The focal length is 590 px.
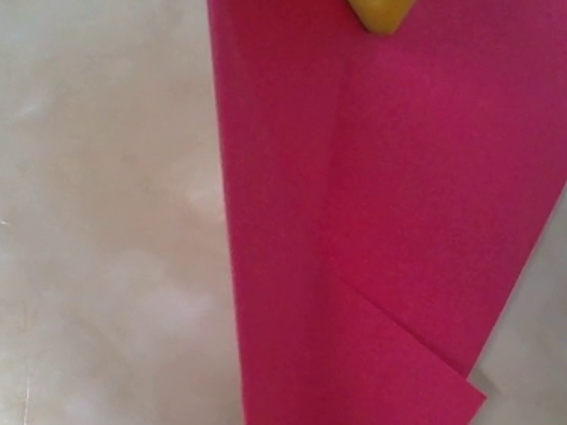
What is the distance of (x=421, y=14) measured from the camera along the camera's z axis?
127mm

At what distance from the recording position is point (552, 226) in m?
0.13

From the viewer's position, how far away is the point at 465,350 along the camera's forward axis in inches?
4.55

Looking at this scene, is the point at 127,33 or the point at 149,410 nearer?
the point at 149,410

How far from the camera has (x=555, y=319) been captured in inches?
4.70

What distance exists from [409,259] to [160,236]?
0.05 meters

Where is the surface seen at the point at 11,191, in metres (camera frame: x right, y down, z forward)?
(-0.057, -0.004, 0.124)

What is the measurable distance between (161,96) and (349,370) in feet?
0.23

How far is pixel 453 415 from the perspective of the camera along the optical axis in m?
0.11

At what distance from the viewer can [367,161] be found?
12.2cm

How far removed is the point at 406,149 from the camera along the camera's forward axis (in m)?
0.12

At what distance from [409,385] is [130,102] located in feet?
0.27

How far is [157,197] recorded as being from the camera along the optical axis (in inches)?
4.91

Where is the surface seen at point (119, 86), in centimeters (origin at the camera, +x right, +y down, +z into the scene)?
(-3.6, -2.7, 13.3)

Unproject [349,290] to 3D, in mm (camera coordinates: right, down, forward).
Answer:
(13, 16, 117)

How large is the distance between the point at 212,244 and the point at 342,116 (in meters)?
0.04

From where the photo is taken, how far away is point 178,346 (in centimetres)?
11.5

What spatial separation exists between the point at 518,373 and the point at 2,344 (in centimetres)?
10.3

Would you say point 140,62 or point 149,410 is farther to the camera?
point 140,62

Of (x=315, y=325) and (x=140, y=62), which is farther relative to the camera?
(x=140, y=62)

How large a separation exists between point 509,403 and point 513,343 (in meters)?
0.01
